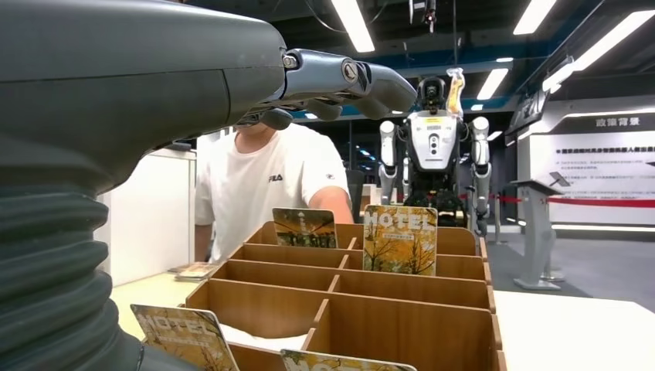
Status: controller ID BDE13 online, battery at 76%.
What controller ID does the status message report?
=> BDE13
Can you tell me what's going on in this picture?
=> A dark robotic arm and hand reach over a brown compartmented box holding printed cards, with a person in a white T-shirt and a humanoid robot behind it.
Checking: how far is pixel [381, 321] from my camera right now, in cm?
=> 20.6
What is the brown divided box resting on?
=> A light-coloured table
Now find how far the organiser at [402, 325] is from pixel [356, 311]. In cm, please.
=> 2.9
